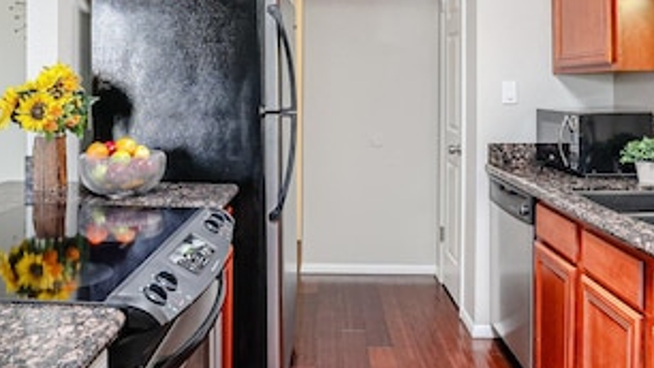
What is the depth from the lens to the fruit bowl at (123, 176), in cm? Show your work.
Edge pixels: (80, 177), (164, 172)
Physical span across the line of sight ≈ 26.6 cm
Span in pixels = √((164 − 80)² + (177 − 172)²) = 84 px
Focal length ≈ 640 px
Depth = focal length × physical span / span in pixels = 640 × 26.6 / 84 = 202.7 cm
